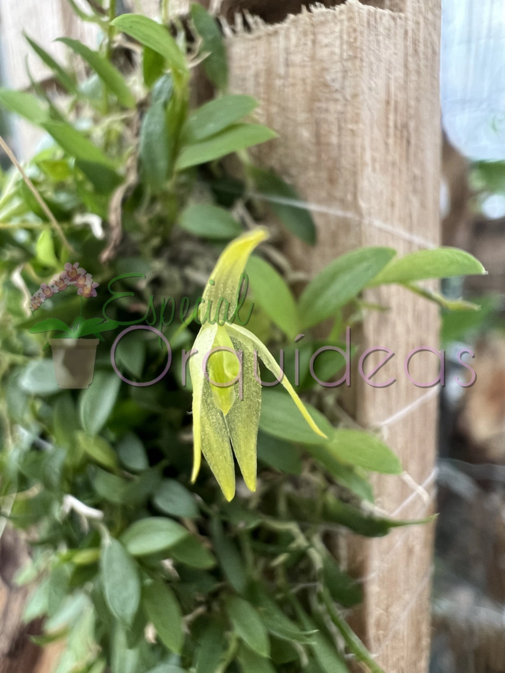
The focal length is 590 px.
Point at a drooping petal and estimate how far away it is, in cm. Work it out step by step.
Position in the image: (209, 420)
Edge pixels: (200, 330), (227, 499)
Size in the image = sqrt((227 - 200)^2 + (499 - 330)^2) = 171 px
True size: about 1.7 cm
Distance from the camera = focal length * true size / size in the image = 590 * 1.7 / 171 = 5.9 cm
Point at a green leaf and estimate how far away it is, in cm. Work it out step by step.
Position in the image: (430, 267)
Edge pixels: (367, 284), (476, 260)
Size in the image = sqrt((476 - 367)^2 + (284 - 260)^2) = 112 px
True size: about 1.7 cm
Distance from the camera = focal length * true size / size in the image = 590 * 1.7 / 112 = 9.0 cm
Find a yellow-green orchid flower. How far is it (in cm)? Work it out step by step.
Position in the image: (230, 374)
Edge pixels: (230, 498), (231, 241)
Size in the image = sqrt((231 - 230)^2 + (498 - 241)^2) = 257 px
True size: about 2.6 cm
Distance from the camera = focal length * true size / size in the image = 590 * 2.6 / 257 = 6.0 cm
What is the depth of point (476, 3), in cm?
9.2
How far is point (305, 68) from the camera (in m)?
0.100
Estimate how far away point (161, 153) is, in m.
0.098
